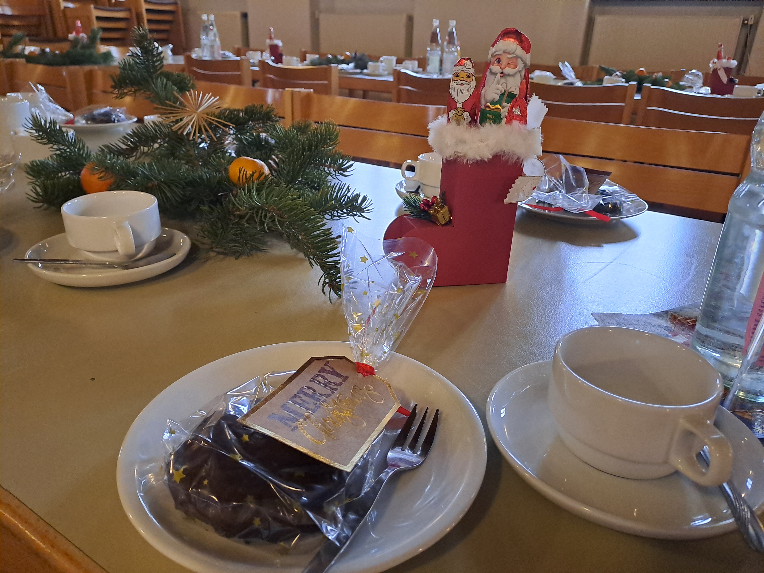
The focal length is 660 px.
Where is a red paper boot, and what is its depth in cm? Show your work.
Location: (470, 222)
Opposite edges: (447, 285), (493, 157)
Size in pixels = √((493 − 447)² + (285 − 157)²) = 136 px
Physical size ≈ 11.3 cm
Distance from the camera = focal length × physical size ÷ size in pixels = 660 × 11.3 ÷ 136 = 54.8 cm
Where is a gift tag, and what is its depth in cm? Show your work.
Location: (327, 411)
Opposite edges: (241, 417), (399, 405)
Size in pixels = √((399 − 241)² + (417 − 405)²) = 158 px
Physical size ≈ 8.6 cm
Distance from the camera = focal length × physical size ÷ size in pixels = 660 × 8.6 ÷ 158 = 35.9 cm
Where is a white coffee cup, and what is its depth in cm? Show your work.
Location: (638, 404)
Opposite edges: (554, 355), (731, 459)
Size in pixels = √((731 − 554)² + (459 − 355)²) = 205 px
Physical size ≈ 10.9 cm
Distance from the camera = focal length × physical size ÷ size in pixels = 660 × 10.9 ÷ 205 = 35.1 cm
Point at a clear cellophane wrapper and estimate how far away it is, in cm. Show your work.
Location: (269, 468)
Opposite edges: (198, 546), (427, 246)
Size in pixels = √((427 − 198)² + (546 − 246)²) = 377 px
Physical size ≈ 18.7 cm
Distance from the camera = focal length × physical size ÷ size in pixels = 660 × 18.7 ÷ 377 = 32.7 cm
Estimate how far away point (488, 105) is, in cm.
52.1
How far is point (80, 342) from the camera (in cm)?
47.0
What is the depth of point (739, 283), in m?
0.432
